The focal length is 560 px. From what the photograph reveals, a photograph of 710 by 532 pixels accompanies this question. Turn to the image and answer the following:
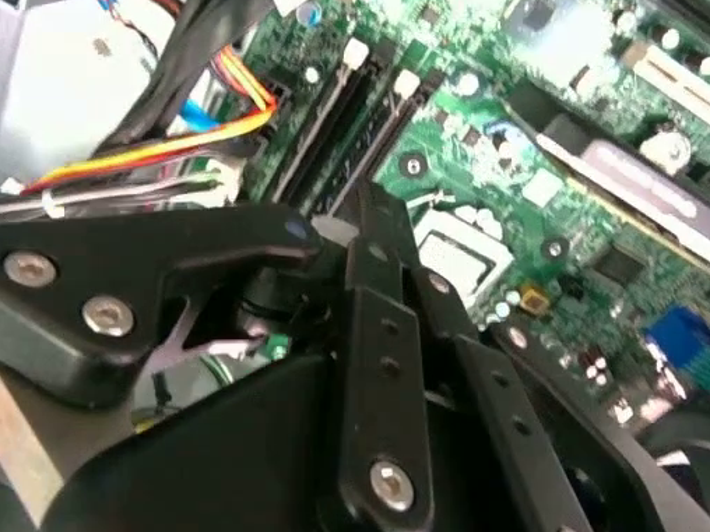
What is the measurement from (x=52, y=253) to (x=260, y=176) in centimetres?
15.9

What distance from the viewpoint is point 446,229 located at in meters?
0.240

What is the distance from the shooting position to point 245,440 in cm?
7.0

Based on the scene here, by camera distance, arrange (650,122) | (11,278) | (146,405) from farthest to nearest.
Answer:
(146,405) > (650,122) > (11,278)

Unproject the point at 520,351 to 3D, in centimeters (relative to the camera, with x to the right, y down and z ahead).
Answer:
(3.6, 1.8, 12.2)

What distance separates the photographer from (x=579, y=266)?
25.4 centimetres

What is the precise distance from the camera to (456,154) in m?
0.227

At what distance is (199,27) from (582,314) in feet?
0.698

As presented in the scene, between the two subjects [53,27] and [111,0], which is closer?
[111,0]

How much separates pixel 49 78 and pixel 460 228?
18.9 cm

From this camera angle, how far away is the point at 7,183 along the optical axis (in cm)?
25.1

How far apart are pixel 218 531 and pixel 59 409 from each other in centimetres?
2.8

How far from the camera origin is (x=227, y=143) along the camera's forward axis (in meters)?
0.186

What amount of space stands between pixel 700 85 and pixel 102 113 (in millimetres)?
236

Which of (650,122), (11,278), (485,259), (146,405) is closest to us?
(11,278)

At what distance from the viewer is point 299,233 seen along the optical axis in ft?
0.382

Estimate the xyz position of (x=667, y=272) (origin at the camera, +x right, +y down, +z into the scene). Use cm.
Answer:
(14.1, 0.3, 25.5)

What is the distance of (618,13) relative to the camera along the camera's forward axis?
0.198 m

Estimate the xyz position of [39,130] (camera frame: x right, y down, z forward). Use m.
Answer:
(-0.143, -0.061, 0.241)

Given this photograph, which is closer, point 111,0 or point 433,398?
point 433,398

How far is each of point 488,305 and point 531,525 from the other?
0.640ft

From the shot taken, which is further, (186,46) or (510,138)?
(510,138)

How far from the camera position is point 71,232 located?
83mm
